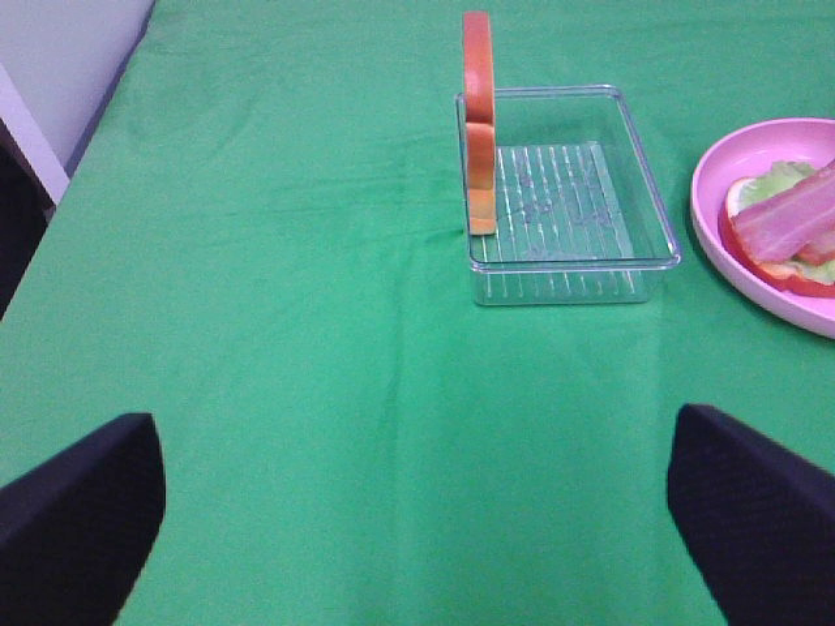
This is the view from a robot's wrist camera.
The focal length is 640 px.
How far must the arm move sideways so the gripper is aligned with the green cloth at 393,450, in cm? Leave out the unit. Positive means left.
1.0

In the approach direction, what's the distance between the fingertips and the green cloth at 393,450, in cm? Leave out the unit.
22.1

